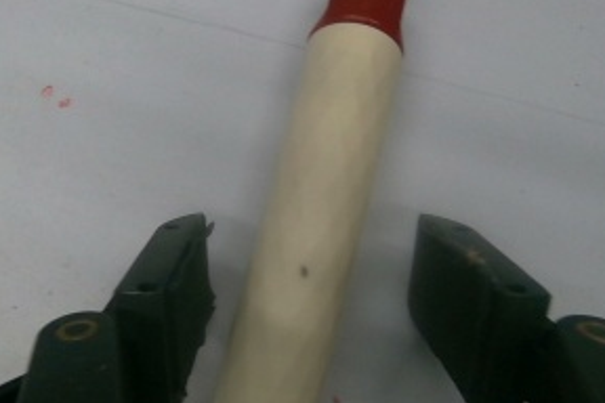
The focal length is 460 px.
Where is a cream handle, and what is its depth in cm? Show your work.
Location: (314, 246)
Edge pixels: (263, 226), (353, 249)
Size in the image = √((353 - 263)² + (249 - 226)²) = 93 px
Physical size ≈ 1.8 cm
Distance = focal length · physical size / size in the image = 460 · 1.8 / 93 = 8.9 cm
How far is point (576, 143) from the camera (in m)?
0.124
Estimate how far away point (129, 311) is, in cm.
6.7
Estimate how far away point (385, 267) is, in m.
0.114
